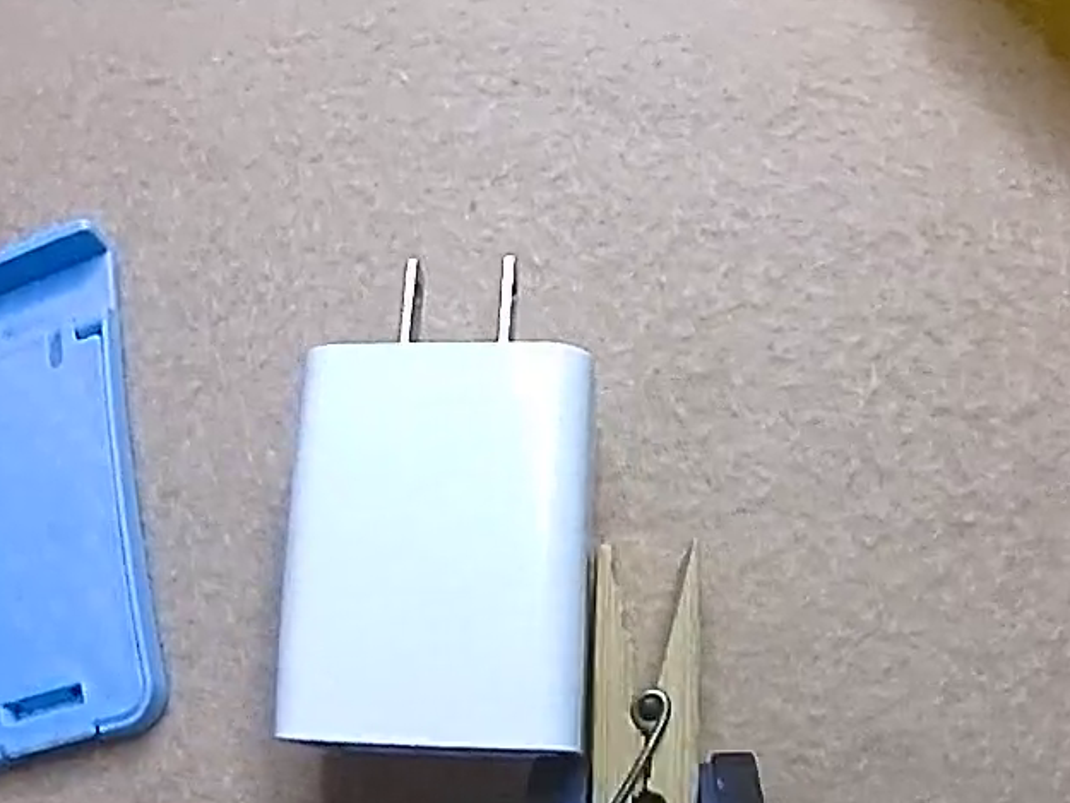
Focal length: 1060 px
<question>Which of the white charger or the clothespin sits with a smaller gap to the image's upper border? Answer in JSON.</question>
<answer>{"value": "the white charger"}</answer>
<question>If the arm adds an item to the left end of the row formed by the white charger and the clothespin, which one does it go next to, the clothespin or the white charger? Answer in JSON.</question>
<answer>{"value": "the white charger"}</answer>
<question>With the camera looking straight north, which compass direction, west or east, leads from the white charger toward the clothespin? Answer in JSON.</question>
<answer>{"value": "east"}</answer>
